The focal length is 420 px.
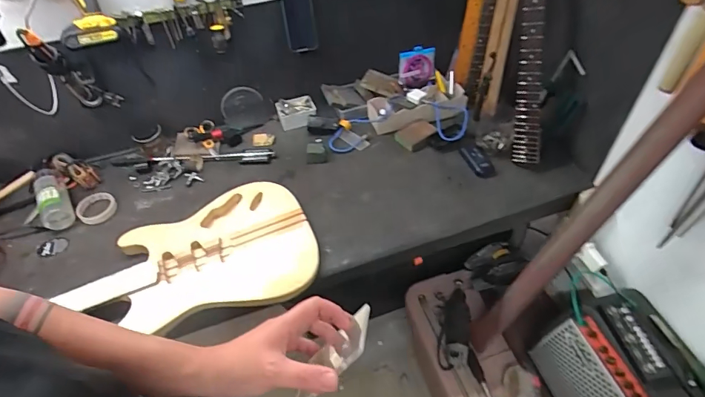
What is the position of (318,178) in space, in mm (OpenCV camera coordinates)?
(-89, -52, 1088)

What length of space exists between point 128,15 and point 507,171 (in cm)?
98.0

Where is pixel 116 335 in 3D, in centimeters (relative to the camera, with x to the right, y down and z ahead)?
(-25.1, 14.5, 44.5)

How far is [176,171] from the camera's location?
1127 mm

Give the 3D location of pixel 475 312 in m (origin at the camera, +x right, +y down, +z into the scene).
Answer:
(0.361, 0.332, 1.224)

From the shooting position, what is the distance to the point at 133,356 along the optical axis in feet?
1.42

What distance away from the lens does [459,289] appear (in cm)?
127.9

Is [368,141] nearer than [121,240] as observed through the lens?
No

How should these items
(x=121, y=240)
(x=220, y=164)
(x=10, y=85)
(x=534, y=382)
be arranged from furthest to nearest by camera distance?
(x=220, y=164)
(x=534, y=382)
(x=121, y=240)
(x=10, y=85)

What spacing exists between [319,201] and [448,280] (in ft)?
1.69

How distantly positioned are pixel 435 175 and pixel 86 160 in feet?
3.02

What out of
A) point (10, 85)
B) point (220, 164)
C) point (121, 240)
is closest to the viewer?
point (10, 85)

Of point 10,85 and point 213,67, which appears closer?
point 10,85

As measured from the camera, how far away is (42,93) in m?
0.84

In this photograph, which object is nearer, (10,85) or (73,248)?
(10,85)

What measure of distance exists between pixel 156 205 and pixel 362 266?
54.6 centimetres

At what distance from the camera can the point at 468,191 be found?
1.04 meters

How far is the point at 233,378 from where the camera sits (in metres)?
0.42

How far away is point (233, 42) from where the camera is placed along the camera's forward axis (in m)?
1.10

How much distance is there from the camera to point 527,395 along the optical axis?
3.286 ft

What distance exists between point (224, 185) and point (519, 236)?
3.043 feet

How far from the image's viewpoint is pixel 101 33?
32.84 inches

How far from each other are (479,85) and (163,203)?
882mm
